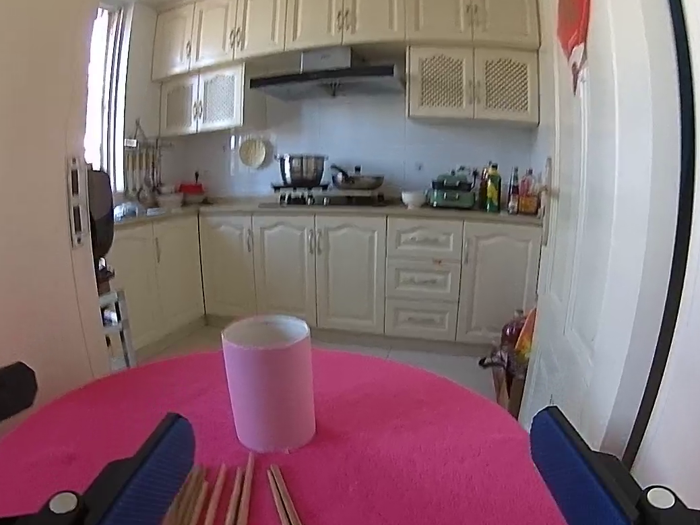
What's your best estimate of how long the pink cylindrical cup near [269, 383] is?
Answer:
It comes to about 5 inches.
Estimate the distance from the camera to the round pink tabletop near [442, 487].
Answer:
Roughly 12 inches from the viewpoint.
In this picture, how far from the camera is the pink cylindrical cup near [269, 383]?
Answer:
The depth is 14 inches.
